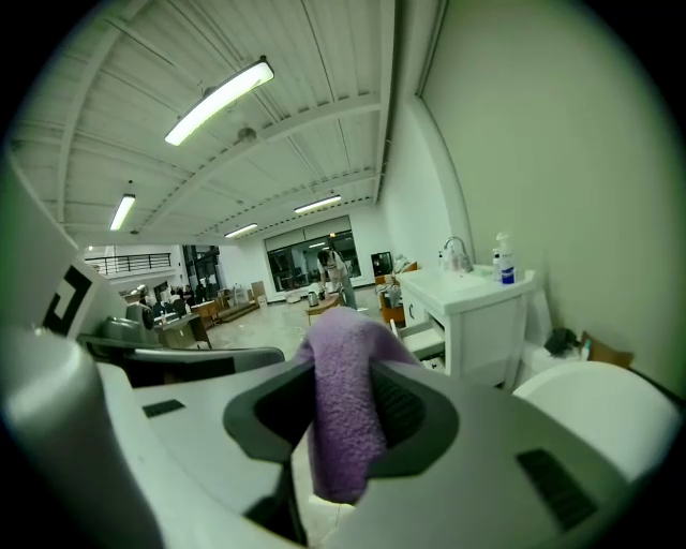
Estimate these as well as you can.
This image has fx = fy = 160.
From the viewpoint of this shot, is the cloth at pixel (x=344, y=413) under 0.03 m away? (Y/N)
Answer: N.
Quick one: depth of the spot at (x=387, y=311)? (Unit: m) Tell me briefly.
Answer: That's 1.90 m.
Which sits in front relative to the camera, the spot at (x=224, y=158) or the drawer at pixel (x=423, y=341)? Tell me briefly.
Answer: Pretty sure it's the drawer at pixel (x=423, y=341).
From this vantage point, how far off is the spot at (x=206, y=306)? (Unit: m) Tell me briefly.
Answer: Close to 3.78 m.
Does the camera see the spot at (x=316, y=203) from a shorter distance than the spot at (x=236, y=300)? (Y/N)
Answer: Y.
Which lies at a shorter distance from the camera: the spot at (x=448, y=311) or the spot at (x=468, y=196)? Tell me briefly.
Answer: The spot at (x=448, y=311), it seems.
need distance the drawer at pixel (x=423, y=341) to the spot at (x=468, y=196)
(Unit: m) Tell me briefly.
Answer: About 1.17 m apart.
Between the cloth at pixel (x=344, y=413) and the spot at (x=316, y=203), what's the distance? (Unit: m) Tell me briefly.
Answer: Around 4.00 m.
